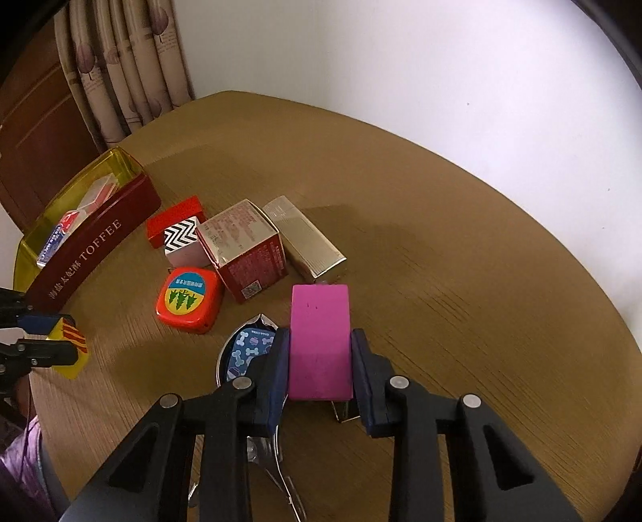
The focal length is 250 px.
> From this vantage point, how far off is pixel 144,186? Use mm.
195
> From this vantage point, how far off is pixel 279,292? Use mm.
166
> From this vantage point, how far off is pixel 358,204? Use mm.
215
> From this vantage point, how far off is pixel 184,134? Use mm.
334
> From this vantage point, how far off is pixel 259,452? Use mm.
94
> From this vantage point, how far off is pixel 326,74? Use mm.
310
